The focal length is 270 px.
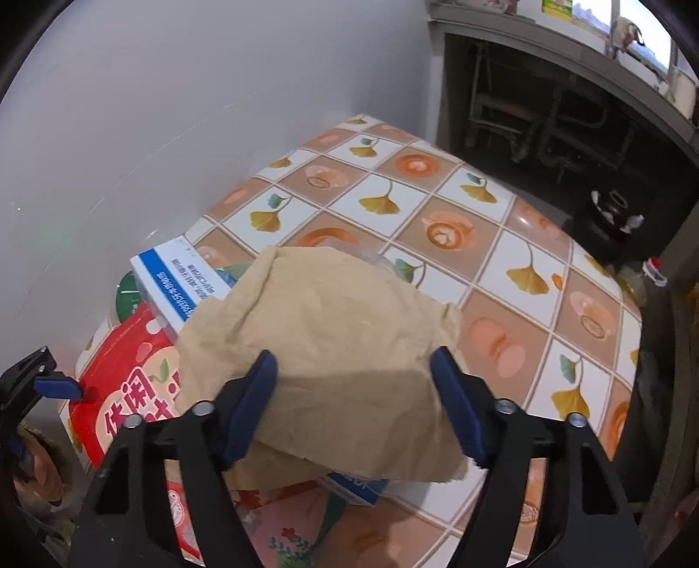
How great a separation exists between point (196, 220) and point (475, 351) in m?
0.414

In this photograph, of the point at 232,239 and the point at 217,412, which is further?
the point at 232,239

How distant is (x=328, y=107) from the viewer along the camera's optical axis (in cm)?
45.9

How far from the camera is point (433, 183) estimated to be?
338 mm

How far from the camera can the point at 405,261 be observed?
27.2 cm

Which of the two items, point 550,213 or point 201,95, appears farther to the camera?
point 550,213

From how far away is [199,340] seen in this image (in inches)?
4.19

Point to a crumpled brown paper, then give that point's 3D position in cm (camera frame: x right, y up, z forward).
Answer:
(332,332), at (-1.0, -1.9, 11.5)

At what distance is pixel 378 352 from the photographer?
110 mm

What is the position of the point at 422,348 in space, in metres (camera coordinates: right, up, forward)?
(0.029, -0.026, 0.113)

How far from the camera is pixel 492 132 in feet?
3.465

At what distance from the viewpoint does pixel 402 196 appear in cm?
32.7

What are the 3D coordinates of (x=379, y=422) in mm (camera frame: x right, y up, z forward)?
(9, -54, 98)

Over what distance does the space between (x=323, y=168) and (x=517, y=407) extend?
39.0cm

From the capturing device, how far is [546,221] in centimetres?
29.0

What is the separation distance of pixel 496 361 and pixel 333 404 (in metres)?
0.173

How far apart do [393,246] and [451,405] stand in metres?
0.218

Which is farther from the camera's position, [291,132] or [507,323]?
[291,132]
